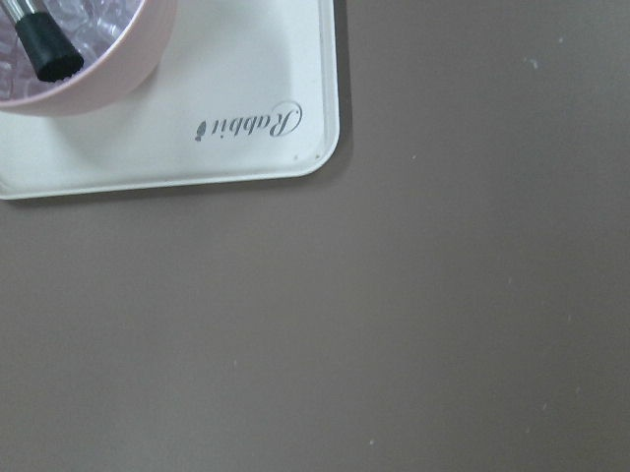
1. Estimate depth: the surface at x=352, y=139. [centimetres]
About 35.8 centimetres from the camera.
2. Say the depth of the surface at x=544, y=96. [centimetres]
Depth: 34.1 centimetres.
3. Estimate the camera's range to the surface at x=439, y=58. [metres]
0.355 metres, roughly.
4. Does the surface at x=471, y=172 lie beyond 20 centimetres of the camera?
yes
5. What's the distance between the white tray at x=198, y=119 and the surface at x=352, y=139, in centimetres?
It comes to 12.6 centimetres.
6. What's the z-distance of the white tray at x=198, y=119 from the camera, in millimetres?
About 369 millimetres.
